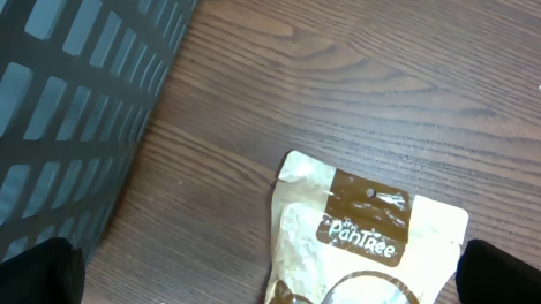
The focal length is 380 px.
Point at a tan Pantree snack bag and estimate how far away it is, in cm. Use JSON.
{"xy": [367, 248], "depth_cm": 29.8}
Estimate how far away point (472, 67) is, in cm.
32.2
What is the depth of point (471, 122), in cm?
31.9
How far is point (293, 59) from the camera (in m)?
0.330
